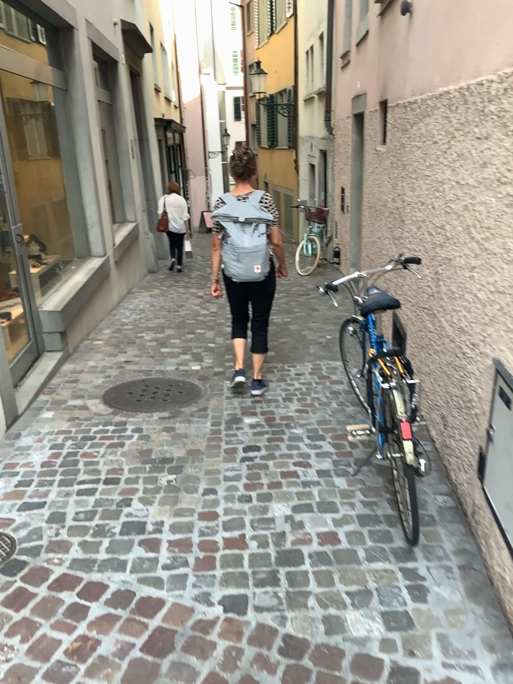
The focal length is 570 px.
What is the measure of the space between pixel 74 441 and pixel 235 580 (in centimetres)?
145

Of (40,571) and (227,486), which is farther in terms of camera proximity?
(227,486)

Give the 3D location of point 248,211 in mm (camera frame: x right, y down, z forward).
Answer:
(-42, -751, 3477)

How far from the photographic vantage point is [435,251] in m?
2.92

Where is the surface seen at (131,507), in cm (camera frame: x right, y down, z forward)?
(-54, 75, 247)

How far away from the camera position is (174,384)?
13.2ft

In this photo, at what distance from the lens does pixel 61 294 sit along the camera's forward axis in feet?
16.3

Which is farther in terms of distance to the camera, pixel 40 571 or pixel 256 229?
pixel 256 229

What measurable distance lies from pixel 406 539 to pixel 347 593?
406 mm

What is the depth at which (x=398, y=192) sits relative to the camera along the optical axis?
4016 millimetres

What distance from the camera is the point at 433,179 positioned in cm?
294

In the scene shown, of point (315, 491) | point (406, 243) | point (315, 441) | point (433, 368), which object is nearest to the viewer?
point (315, 491)

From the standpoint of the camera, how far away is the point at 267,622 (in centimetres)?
185

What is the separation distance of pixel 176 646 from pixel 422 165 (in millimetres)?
2654

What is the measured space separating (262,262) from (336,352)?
1.34 meters

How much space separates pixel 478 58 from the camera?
213 centimetres

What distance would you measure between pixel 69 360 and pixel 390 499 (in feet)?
9.65

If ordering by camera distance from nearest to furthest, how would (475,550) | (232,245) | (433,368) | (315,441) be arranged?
1. (475,550)
2. (433,368)
3. (315,441)
4. (232,245)

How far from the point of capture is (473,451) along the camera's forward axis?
2205 mm

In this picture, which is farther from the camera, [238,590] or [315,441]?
[315,441]

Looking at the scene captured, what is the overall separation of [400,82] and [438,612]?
10.6 feet

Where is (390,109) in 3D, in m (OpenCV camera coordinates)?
(0.98, -1.64, 4.16)

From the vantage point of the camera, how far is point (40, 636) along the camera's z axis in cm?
180
